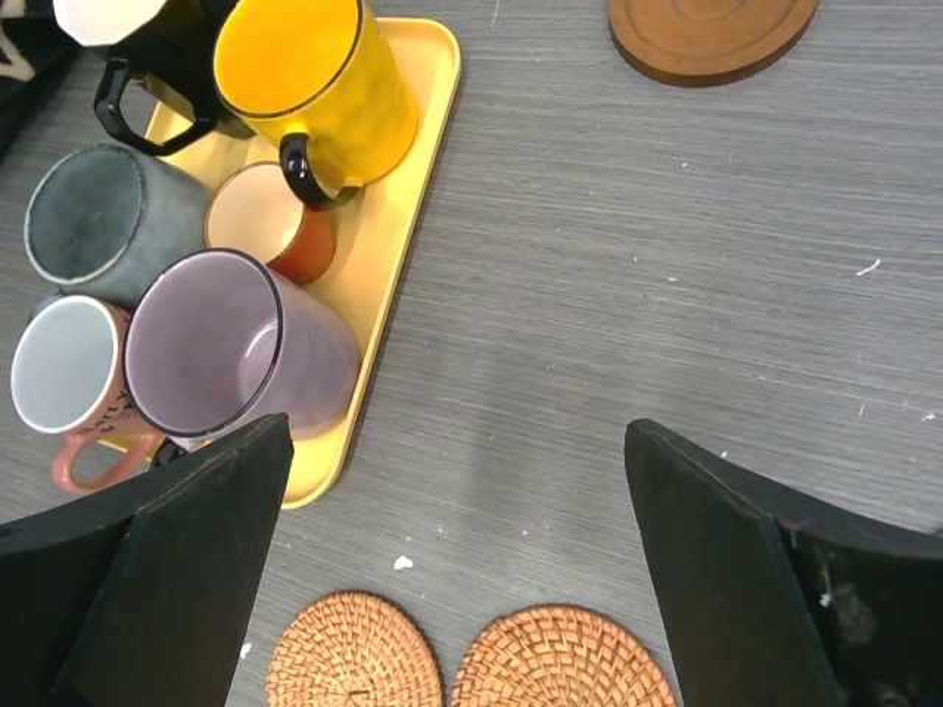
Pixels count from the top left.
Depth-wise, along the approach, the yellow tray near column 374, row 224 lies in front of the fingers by 8.0 inches.
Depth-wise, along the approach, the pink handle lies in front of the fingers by 3.4 inches.
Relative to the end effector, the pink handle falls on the left.
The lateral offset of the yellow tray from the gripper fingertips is 2.0 inches left.
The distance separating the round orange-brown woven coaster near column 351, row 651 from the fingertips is 8.2 inches.
